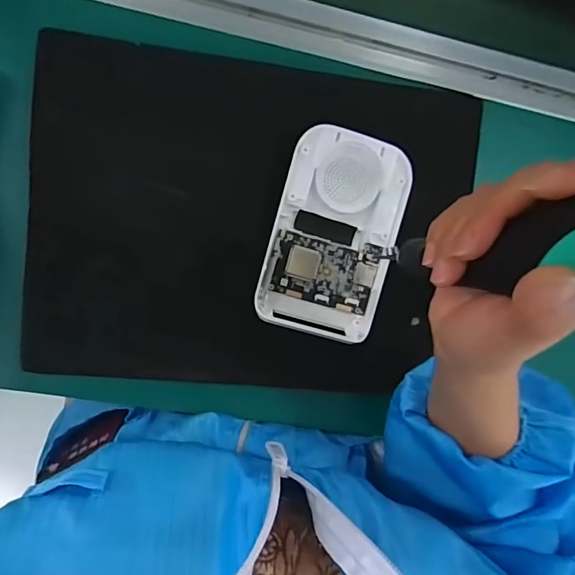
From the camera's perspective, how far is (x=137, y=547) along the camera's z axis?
0.192 m

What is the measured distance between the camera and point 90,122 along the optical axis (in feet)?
1.115

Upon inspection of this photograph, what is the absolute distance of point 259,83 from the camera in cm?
37.4

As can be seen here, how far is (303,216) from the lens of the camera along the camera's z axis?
36.6 cm

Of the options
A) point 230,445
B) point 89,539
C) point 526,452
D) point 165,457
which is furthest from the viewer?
point 230,445

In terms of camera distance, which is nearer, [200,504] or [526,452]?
[200,504]

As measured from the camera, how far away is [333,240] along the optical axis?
1.225 feet

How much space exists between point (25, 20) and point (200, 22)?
0.129 m

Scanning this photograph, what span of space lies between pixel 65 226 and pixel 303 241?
0.185 m

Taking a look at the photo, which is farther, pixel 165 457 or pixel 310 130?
pixel 310 130

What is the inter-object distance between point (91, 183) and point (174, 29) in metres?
0.134

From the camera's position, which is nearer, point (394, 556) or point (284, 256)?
point (394, 556)

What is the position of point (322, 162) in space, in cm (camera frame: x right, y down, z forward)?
(2.5, -9.5, 36.1)

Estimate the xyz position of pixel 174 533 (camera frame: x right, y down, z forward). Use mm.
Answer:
(-52, 113, 200)

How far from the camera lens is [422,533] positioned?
25.2cm

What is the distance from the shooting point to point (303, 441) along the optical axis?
0.359 meters

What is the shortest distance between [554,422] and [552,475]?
3.6cm

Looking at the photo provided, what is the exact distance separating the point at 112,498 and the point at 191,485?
39 millimetres

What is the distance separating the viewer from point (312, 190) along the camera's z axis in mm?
363

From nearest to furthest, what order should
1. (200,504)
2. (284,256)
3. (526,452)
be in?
(200,504) → (526,452) → (284,256)

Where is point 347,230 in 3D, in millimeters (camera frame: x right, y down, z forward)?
(47, -45, 375)

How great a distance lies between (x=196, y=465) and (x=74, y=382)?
0.584 feet

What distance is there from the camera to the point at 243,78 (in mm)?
370
